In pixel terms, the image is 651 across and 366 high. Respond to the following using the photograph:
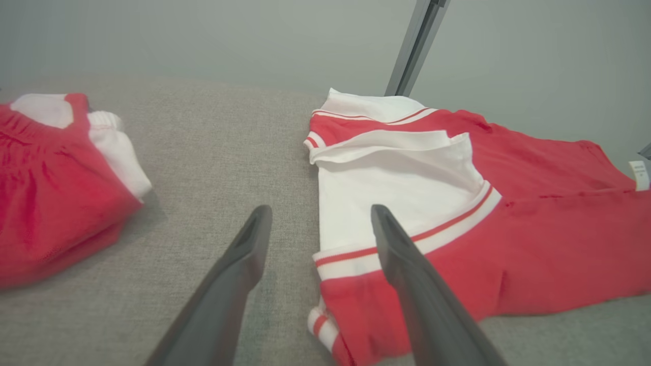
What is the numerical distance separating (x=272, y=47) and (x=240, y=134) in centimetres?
41.6

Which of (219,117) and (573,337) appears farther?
(219,117)

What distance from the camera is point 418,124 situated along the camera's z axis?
0.873 feet

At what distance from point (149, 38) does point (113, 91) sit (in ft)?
1.184

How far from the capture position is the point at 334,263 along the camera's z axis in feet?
0.440

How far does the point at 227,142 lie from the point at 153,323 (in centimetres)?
14.3

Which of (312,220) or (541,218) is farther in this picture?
(541,218)

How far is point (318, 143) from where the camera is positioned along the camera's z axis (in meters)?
0.201

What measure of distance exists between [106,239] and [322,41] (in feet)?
1.821

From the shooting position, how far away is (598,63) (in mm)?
605

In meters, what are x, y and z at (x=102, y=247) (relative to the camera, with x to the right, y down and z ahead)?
(-0.116, 0.027, 0.126)

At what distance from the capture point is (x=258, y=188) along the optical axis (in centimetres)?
17.7

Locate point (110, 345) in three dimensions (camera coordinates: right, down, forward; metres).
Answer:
(-0.092, 0.065, 0.103)

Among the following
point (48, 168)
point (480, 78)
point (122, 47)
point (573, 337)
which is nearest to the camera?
point (48, 168)

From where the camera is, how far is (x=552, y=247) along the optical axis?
18.2 cm

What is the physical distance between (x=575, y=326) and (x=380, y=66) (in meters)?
0.587

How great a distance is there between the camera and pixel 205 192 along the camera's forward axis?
0.546 ft

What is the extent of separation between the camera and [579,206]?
218 mm

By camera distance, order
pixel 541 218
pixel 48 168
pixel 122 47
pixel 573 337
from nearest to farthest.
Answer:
pixel 48 168 < pixel 573 337 < pixel 541 218 < pixel 122 47

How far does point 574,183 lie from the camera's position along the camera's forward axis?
0.771 feet

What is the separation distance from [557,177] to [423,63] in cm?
46.8

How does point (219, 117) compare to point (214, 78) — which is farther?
point (214, 78)

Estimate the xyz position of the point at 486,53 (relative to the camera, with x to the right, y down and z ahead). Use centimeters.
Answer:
(38.6, -34.0, 58.1)
